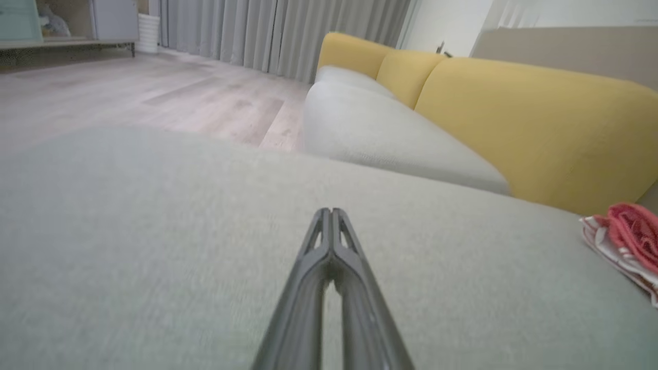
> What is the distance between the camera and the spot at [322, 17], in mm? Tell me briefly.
The z-distance from the camera to the spot at [322, 17] is 3033 millimetres.
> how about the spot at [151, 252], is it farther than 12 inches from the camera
No.
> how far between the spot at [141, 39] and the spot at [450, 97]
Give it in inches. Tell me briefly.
The real-world distance between the spot at [141, 39] and the spot at [450, 97] is approximately 114.3 inches.
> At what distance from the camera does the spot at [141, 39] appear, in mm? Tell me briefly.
The spot at [141, 39] sits 2383 millimetres from the camera.
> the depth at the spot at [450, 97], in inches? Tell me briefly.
The z-distance from the camera to the spot at [450, 97] is 47.7 inches.
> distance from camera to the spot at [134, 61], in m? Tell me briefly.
Measured from the camera, the spot at [134, 61] is 2.123 metres away.
